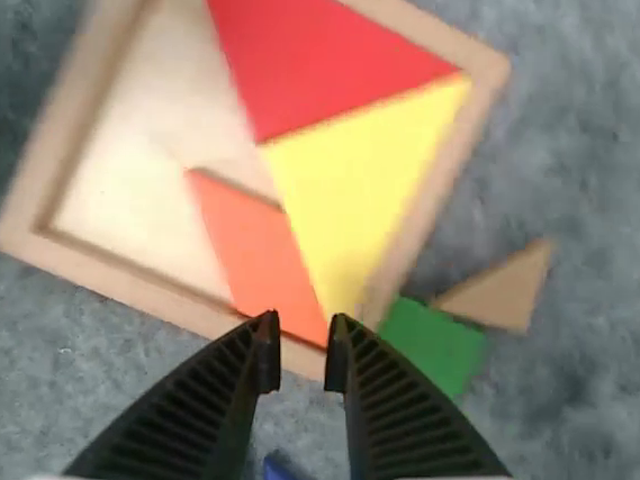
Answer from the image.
Okay, point <600, 264> versus point <65, 250>: which one's closer to the camera?

point <65, 250>

distance from camera to the tan triangle at pixel <501, 295>, in centimeters? Round it.

17cm

Give me the range from the camera to point <497, 97>. (in centimeters) Round it.

17cm

